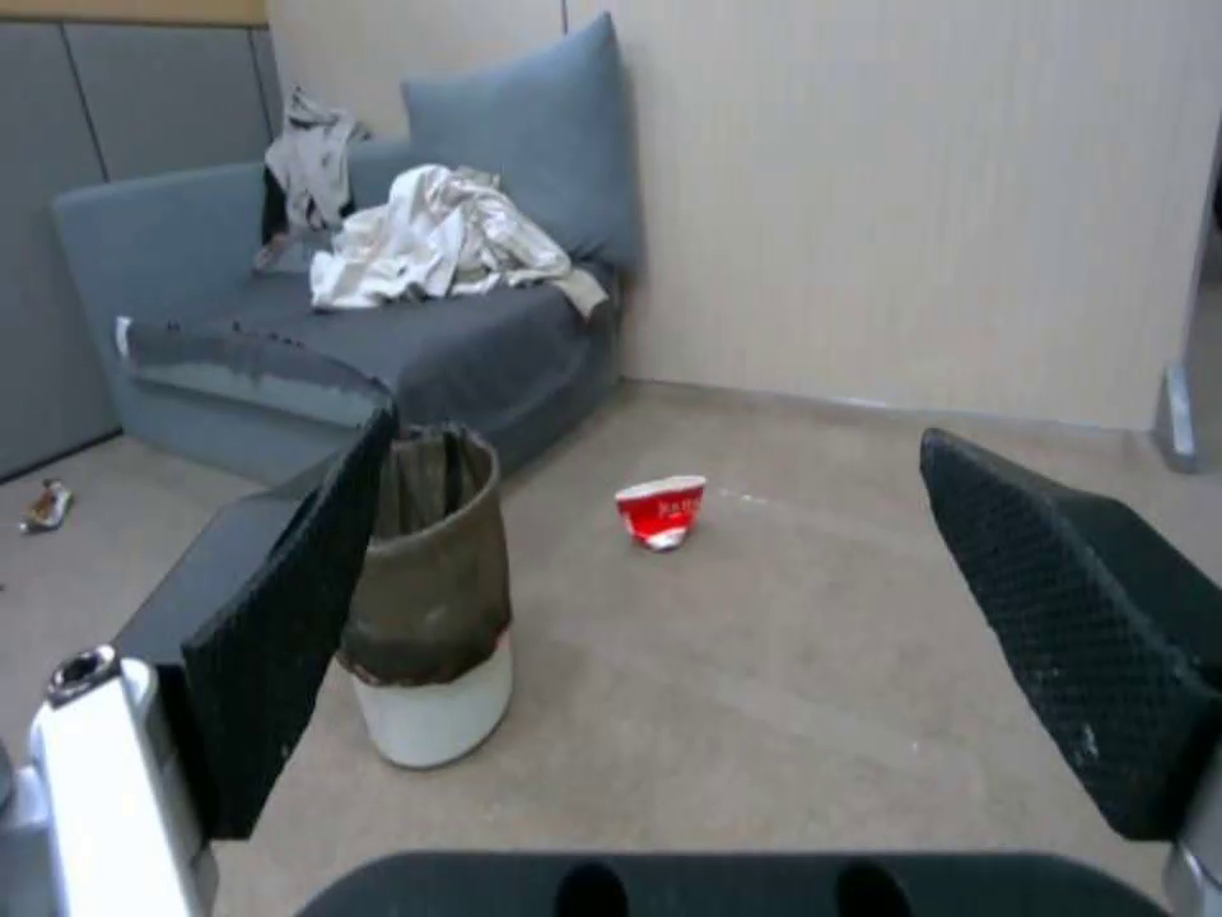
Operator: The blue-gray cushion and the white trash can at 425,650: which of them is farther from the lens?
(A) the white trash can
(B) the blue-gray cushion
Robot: B
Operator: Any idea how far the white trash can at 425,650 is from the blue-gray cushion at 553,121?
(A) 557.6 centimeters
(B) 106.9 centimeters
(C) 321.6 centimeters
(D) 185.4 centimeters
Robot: B
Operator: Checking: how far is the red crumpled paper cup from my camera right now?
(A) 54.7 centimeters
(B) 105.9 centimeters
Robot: B
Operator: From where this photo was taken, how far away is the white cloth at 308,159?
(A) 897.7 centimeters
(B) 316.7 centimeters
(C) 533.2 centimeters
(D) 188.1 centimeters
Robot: D
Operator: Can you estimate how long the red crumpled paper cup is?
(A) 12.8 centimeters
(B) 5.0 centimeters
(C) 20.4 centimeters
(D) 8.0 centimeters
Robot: A
